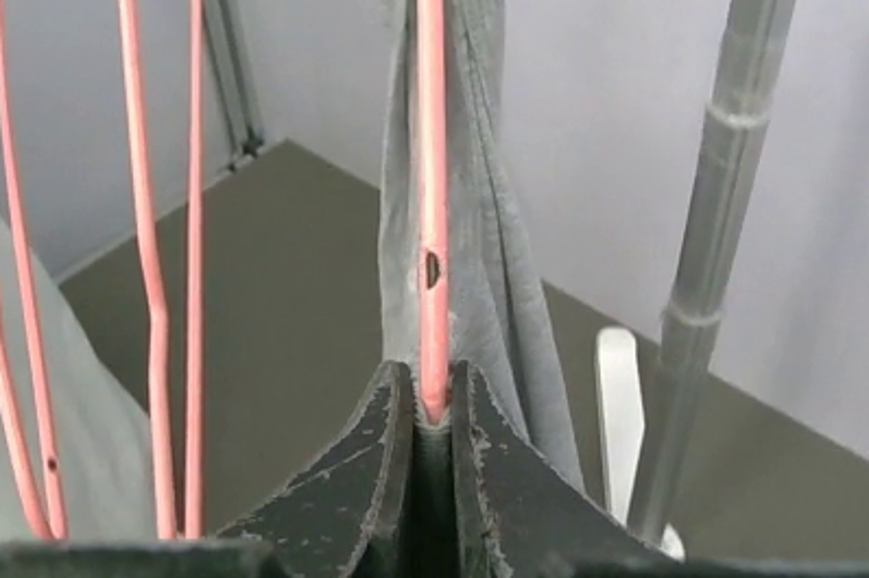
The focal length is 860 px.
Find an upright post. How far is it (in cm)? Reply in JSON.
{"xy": [756, 129], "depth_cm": 29.9}
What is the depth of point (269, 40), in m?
0.804
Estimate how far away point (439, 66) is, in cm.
13.4
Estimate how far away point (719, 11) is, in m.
0.494
